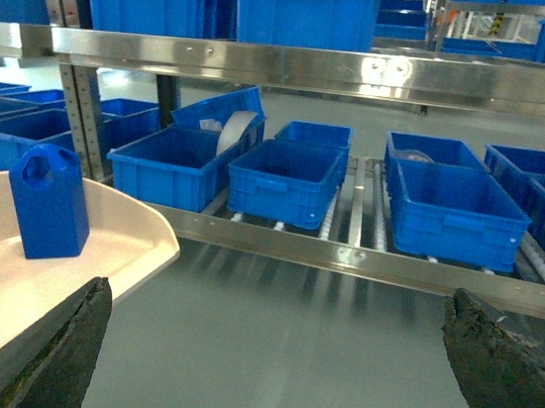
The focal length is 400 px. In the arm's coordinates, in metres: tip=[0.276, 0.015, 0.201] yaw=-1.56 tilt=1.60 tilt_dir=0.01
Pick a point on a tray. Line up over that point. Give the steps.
Tray: pixel (4, 279)
Going straight down, the gripper lands: below the picture
Error right in the picture ≈ -0.193 m
Error up in the picture ≈ 0.147 m
Picture right, in the arm's axes = (cos(yaw), sin(yaw)) = (cos(-1.56), sin(-1.56)) = (0.011, -1.000)
Picture up, in the arm's axes = (-sin(yaw), cos(yaw)) = (1.000, 0.011)
Move = error right · picture right + error up · picture up = -0.193 · (0.011, -1.000) + 0.147 · (1.000, 0.011) = (0.145, 0.195) m
Target = tip + move = (0.276, 0.015) + (0.145, 0.195) = (0.421, 0.210) m
Length of the move = √(0.145² + 0.195²) = 0.243 m
Already lined up (within 0.02 m)? 0.243 ≥ 0.02, so no
